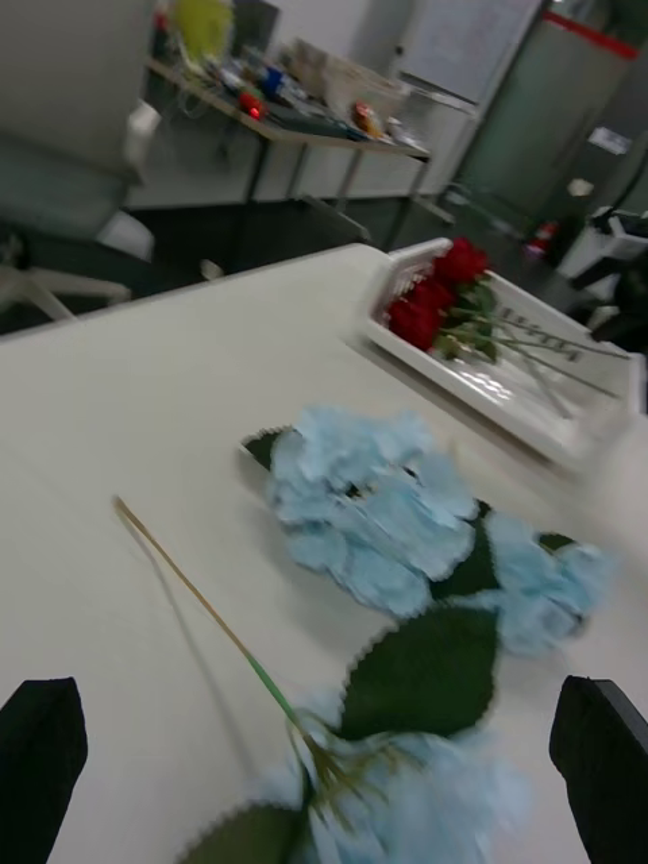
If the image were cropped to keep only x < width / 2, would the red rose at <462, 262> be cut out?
yes
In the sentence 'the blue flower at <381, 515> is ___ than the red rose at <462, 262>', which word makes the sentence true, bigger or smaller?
bigger
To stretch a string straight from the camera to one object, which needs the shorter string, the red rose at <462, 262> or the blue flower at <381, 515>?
the blue flower
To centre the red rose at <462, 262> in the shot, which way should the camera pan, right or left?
right
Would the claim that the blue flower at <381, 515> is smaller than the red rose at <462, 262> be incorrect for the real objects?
yes
